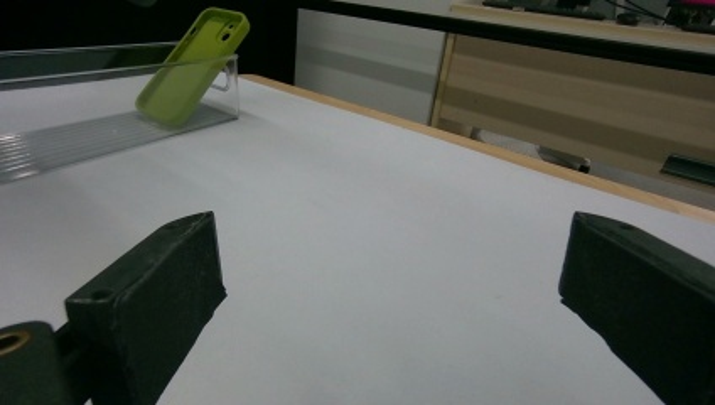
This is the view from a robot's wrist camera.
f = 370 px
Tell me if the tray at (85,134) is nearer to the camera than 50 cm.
Yes.
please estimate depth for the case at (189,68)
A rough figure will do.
Seen from the camera, the case at (189,68) lies at a depth of 37 cm.
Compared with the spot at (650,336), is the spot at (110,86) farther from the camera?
Yes.
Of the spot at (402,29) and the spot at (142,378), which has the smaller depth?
Of the spot at (402,29) and the spot at (142,378), the one in front from the camera's view is the spot at (142,378).
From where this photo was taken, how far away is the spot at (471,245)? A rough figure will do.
The distance from the camera to the spot at (471,245) is 27 cm.
